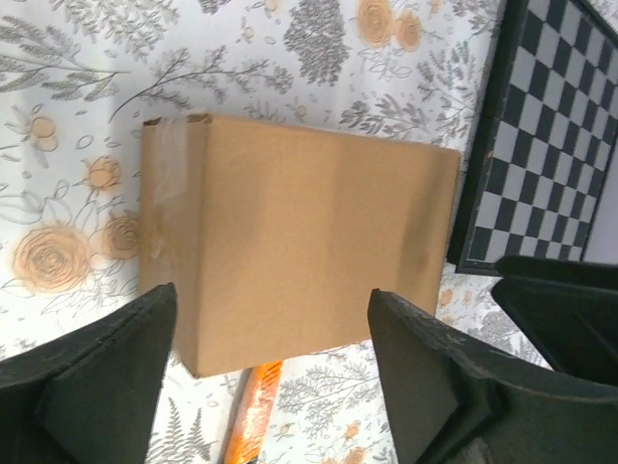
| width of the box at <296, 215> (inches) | 4.6 |
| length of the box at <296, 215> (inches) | 7.5 |
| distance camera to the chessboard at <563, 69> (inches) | 18.6 |
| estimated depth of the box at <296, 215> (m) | 0.209 |
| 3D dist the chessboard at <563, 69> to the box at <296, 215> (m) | 0.443 |
